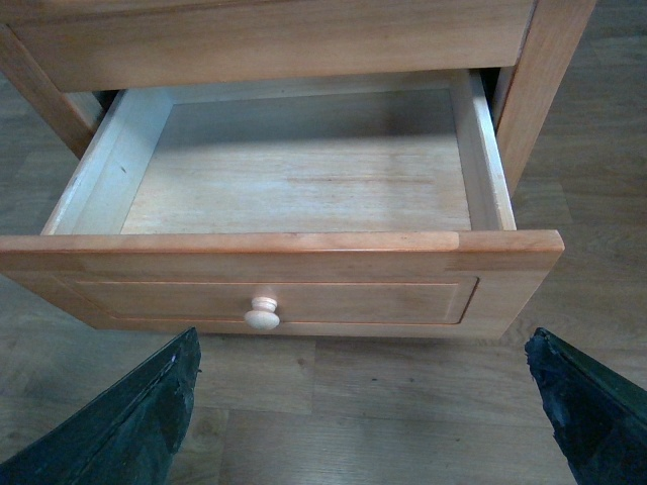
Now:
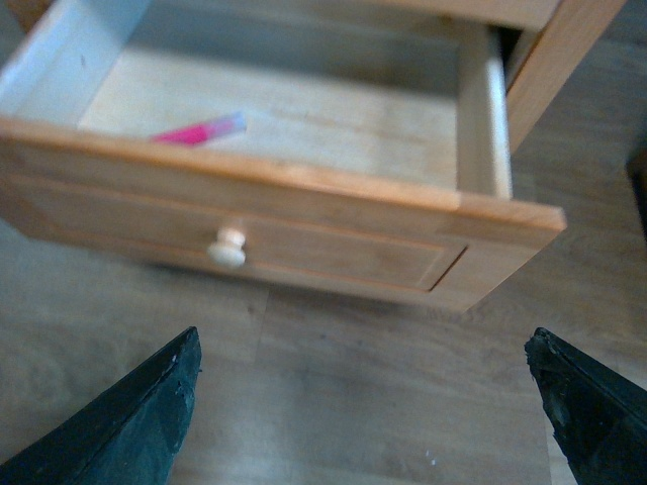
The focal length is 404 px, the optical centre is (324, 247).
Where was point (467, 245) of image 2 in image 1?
[478, 277]
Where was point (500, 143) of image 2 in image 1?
[497, 174]
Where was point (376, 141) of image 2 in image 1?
[386, 189]
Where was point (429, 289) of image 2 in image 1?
[457, 321]
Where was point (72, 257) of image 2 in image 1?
[133, 336]
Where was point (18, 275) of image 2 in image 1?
[90, 360]
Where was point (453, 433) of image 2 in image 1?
[526, 464]
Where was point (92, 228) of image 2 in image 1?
[146, 313]
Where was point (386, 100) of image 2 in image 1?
[390, 149]
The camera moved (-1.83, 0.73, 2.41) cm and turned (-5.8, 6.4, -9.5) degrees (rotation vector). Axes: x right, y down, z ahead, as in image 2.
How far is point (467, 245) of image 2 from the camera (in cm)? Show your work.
Same point in image 1: (478, 277)
Lens distortion: small
With the camera's turn undone = (478, 277) rotated by (5.8, -6.4, 9.5) degrees = (424, 256)
Parallax in x = 424 - 467 = -43 px
Pixels from centre = 424 - 324 = 100 px
Depth = (focal length * move right - pixels from centre * move ahead) / parallax = (404 * (-1.83) - 100 * 2.41) / (-43) = (-739.32 - 241) / (-43) = -980.32 / (-43) = 22.8 cm
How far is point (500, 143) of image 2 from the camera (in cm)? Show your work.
Same point in image 1: (497, 174)
Lens distortion: small
With the camera's turn undone = (497, 174) rotated by (5.8, -6.4, 9.5) degrees = (461, 161)
Parallax in x = 461 - 500 = -39 px
Pixels from centre = 461 - 324 = 137 px
Depth = (focal length * move right - pixels from centre * move ahead) / parallax = (404 * (-1.83) - 137 * 2.41) / (-39) = (-739.32 - 330.17) / (-39) = -1069.49 / (-39) = 27.4 cm
